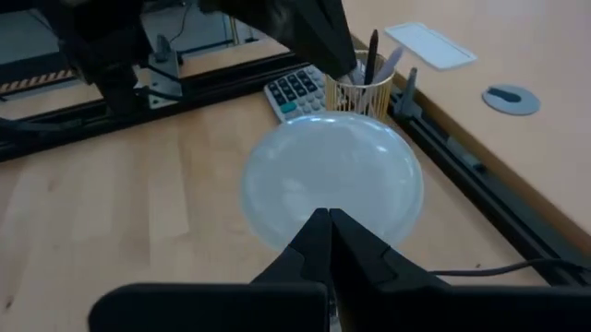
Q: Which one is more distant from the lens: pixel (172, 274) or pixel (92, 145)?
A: Pixel (92, 145)
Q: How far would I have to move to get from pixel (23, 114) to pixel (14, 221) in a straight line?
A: Approx. 236 mm
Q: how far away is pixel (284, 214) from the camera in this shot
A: Approx. 134 mm
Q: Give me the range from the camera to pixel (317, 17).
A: Approx. 136 mm
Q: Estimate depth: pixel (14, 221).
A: Approx. 356 mm
